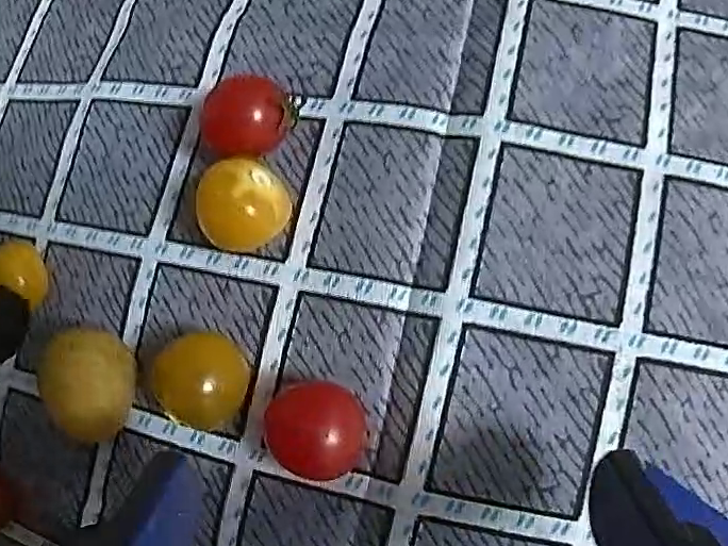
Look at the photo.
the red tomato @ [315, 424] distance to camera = 13.0 centimeters
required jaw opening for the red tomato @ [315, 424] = 2.1 centimeters
